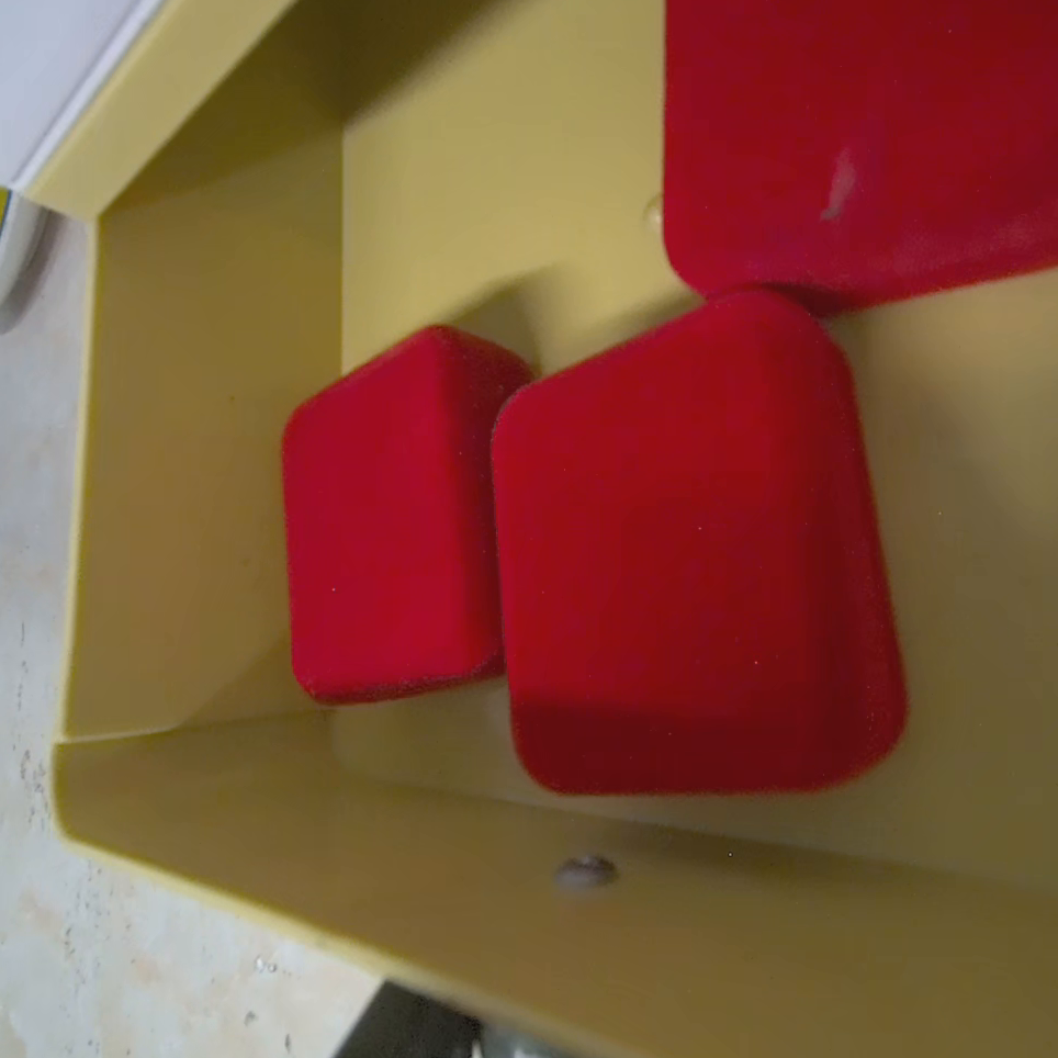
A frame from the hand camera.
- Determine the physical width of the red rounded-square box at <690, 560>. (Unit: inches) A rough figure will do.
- Roughly 2 inches.
